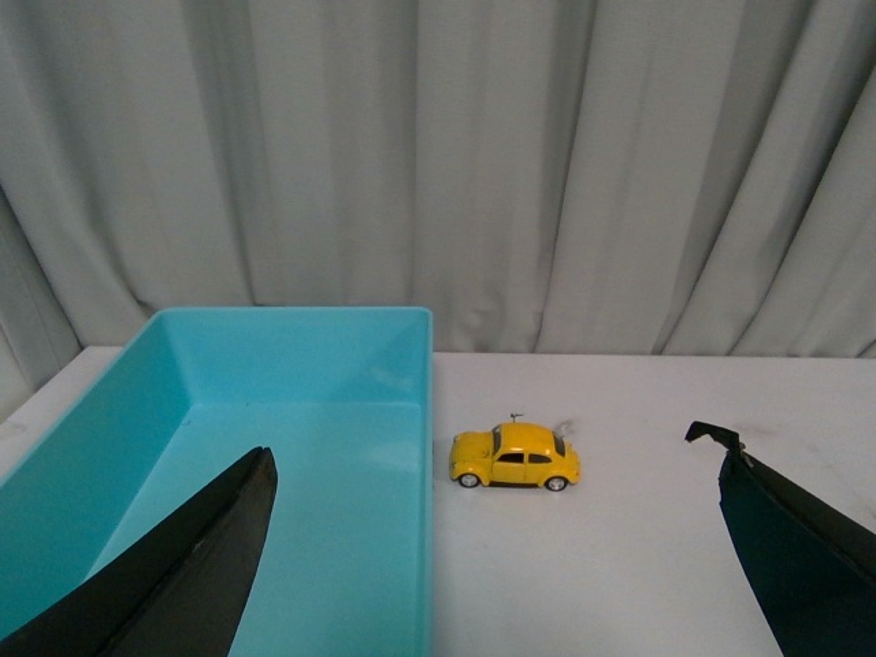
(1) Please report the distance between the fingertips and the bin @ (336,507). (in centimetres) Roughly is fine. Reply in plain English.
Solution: That's about 35cm.
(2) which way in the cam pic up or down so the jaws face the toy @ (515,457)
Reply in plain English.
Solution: Looks like down.
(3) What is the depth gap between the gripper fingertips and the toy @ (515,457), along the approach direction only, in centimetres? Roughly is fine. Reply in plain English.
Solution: Close to 24cm.
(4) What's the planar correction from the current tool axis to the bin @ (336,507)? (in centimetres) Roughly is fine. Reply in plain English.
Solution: It's 9cm left and 26cm down in the gripper's frame.
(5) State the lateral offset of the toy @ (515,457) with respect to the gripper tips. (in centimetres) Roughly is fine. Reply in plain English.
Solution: From here, 5cm right.
